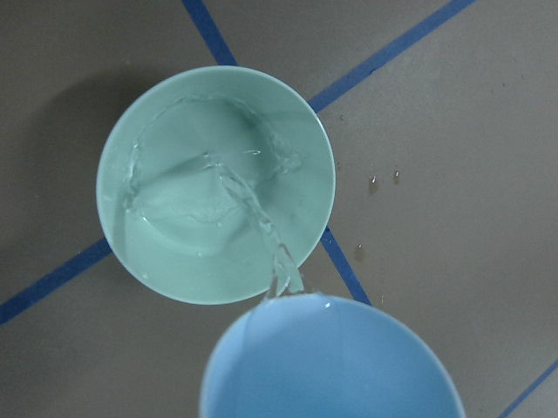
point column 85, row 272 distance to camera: 22.2 centimeters
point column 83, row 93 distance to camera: 20.2 centimeters
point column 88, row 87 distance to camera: 20.2 centimeters
